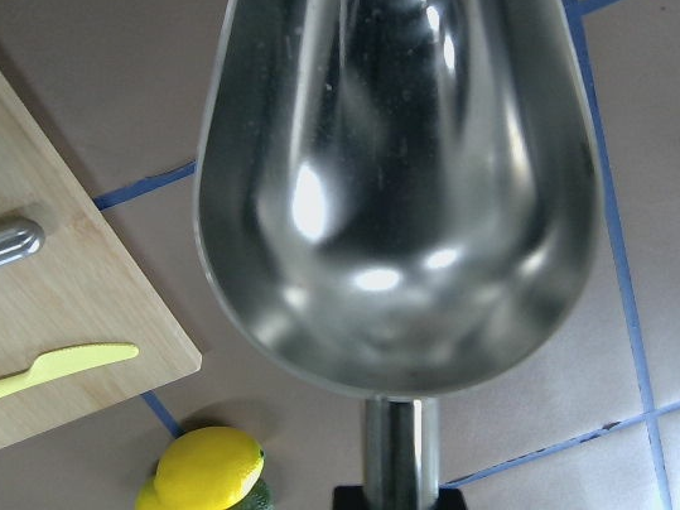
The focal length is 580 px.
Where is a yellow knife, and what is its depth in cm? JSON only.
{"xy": [51, 365], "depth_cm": 43.0}
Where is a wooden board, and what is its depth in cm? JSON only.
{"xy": [82, 292], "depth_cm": 40.8}
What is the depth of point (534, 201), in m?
0.150
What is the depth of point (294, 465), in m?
0.535
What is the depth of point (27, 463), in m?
0.496
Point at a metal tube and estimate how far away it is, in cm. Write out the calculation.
Position in the image: (401, 428)
Opposite edges: (365, 453), (438, 453)
Apparent size = 438 - 365 = 73 px
Actual size: about 1.5 cm
Depth = focal length * actual size / apparent size = 580 * 1.5 / 73 = 11.9 cm
